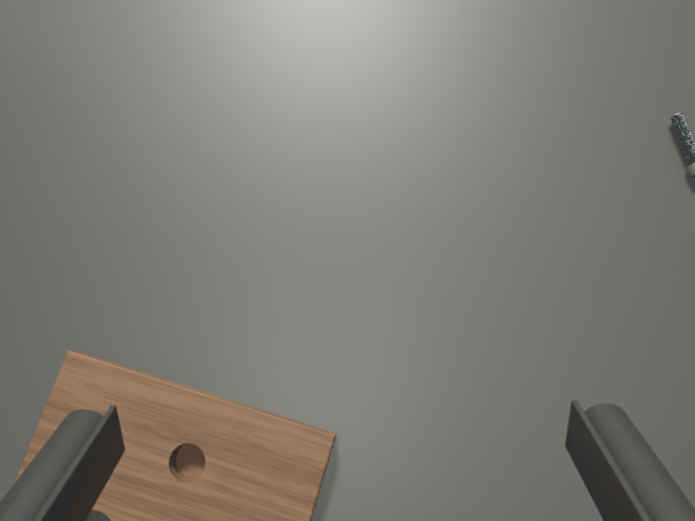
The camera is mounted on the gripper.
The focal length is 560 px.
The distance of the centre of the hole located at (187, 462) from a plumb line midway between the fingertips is 6.0 cm.
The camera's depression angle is 77°.
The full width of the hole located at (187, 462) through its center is 1.3 cm.
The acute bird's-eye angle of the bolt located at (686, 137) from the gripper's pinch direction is 77°.
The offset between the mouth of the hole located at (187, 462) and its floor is 0.8 cm.
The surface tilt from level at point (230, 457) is 0°.
